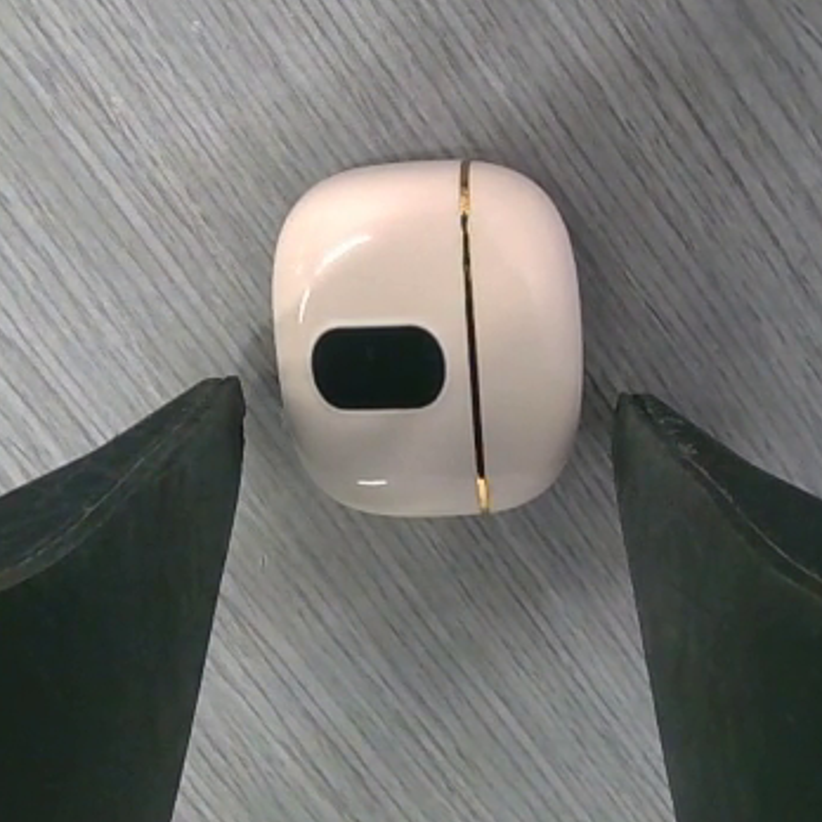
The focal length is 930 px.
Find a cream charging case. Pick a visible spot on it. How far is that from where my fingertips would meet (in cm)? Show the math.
Where the fingertips would meet: pixel (423, 410), depth ~ 14.9 cm
Cream charging case: pixel (428, 336), depth ~ 13.1 cm
Forward = object depth - fingertip depth = 13.1 - 14.9 = -1.8 cm
Right of the fingertips ~ 0.1 cm
Down from the fingertips ~ -1.3 cm
Straight-line distance = sqrt(forward**2 + right**2 + down**2) = sqrt((-1.8)**2 + 0.1**2 + (-1.3)**2) = 2.2 cm
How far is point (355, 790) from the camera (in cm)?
17.4
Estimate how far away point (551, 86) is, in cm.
14.1
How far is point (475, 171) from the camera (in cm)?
13.3
